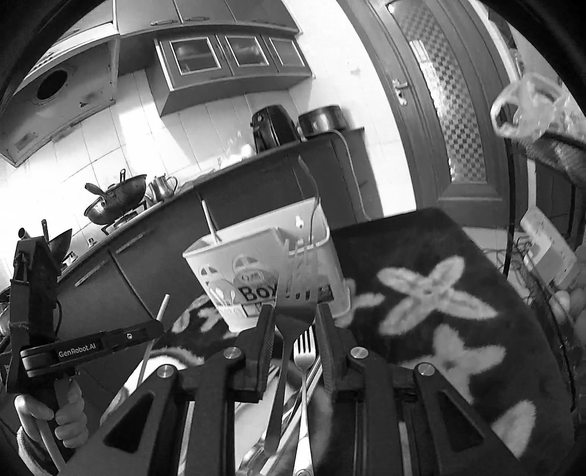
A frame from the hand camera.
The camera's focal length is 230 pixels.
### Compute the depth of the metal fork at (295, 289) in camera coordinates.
I'd say 0.130 metres.

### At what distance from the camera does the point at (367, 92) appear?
Looks like 1.175 metres.

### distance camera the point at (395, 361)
0.179 metres, roughly.

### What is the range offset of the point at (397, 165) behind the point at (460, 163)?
0.340 metres more distance.

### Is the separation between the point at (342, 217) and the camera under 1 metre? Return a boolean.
false

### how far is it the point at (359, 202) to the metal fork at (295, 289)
I'd say 1.404 metres.

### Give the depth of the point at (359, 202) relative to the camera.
It's about 1.414 metres away.

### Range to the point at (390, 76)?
Roughly 0.973 metres.

